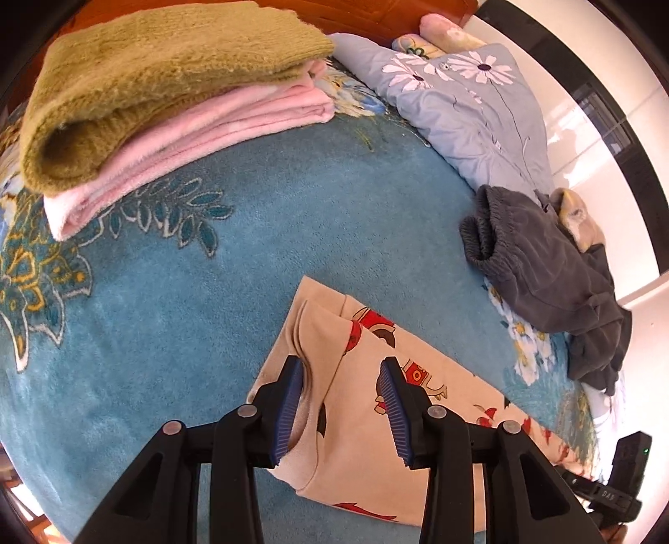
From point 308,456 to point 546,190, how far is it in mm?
1098

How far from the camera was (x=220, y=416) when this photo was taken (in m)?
0.12

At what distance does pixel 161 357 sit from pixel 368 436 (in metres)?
0.13

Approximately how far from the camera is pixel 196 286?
13.9 centimetres

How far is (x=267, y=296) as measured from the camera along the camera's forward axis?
15.8 cm

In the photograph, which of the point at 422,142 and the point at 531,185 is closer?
the point at 422,142

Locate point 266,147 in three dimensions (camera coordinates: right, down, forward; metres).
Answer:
(-0.068, -0.139, 0.209)

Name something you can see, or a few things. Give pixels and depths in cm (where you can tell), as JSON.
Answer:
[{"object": "blue plush blanket", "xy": [209, 301], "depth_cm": 14.0}, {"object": "pink folded cloth", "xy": [201, 134], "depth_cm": 15.6}, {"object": "olive knit", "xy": [159, 80]}, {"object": "pyjama garment", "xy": [376, 419], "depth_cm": 14.7}]

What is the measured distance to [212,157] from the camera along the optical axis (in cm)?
17.9

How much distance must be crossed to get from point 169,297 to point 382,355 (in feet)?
0.46

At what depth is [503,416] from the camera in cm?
20.9

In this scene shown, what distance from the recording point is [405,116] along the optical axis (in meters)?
0.37

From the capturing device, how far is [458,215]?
313 millimetres

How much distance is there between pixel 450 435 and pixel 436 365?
0.458ft

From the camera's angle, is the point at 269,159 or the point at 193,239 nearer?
the point at 193,239

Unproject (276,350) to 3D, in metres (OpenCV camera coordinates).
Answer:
(-0.037, 0.033, 0.146)

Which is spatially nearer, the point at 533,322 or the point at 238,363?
the point at 238,363

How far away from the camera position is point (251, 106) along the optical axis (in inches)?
6.74
